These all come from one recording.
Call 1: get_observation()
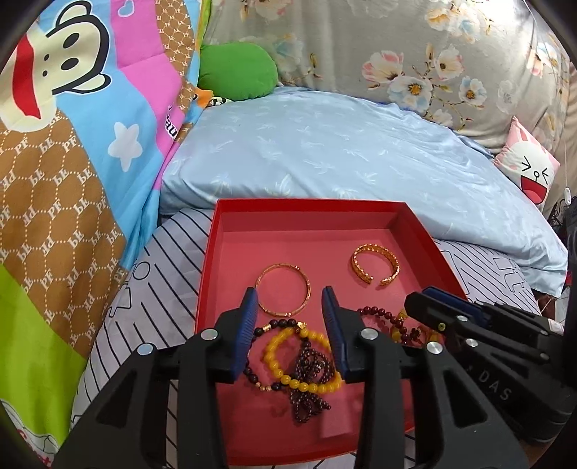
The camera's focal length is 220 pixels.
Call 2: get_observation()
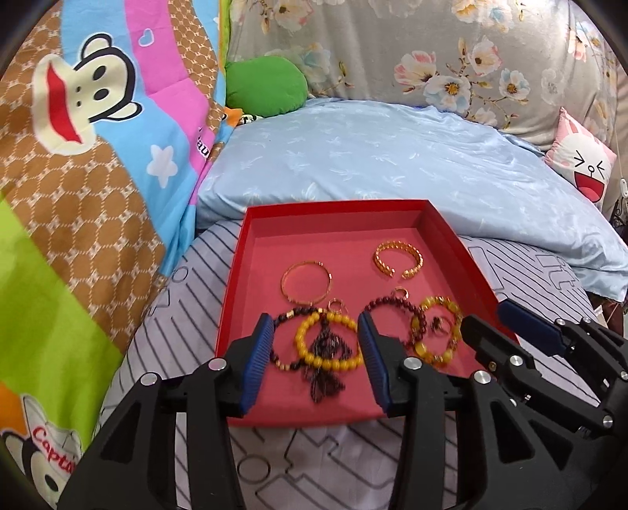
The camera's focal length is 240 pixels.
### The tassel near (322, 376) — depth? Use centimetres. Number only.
17.6

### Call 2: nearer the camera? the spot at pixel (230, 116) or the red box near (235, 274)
red box near (235, 274)

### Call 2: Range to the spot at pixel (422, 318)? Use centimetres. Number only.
20.5

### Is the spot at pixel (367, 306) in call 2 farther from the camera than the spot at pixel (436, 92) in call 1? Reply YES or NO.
NO.

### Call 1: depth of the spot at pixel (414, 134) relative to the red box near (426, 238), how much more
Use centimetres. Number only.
40.3

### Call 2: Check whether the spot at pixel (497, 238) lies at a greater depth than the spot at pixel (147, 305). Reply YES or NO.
YES.

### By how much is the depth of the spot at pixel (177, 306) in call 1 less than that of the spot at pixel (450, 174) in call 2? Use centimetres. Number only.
20.6

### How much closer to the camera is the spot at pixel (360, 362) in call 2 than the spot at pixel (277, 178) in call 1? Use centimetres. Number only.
10.8

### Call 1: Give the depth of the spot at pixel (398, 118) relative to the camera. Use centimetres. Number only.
73.9

